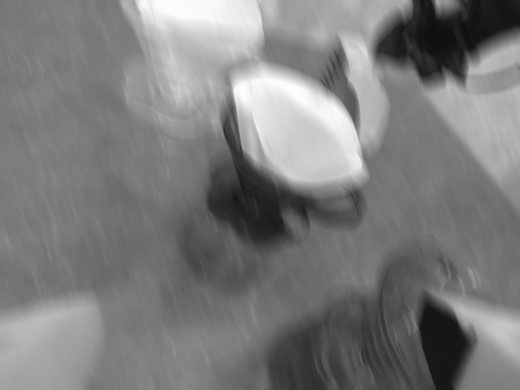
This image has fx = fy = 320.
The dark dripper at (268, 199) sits 0.141 m from the gripper's fingertips.
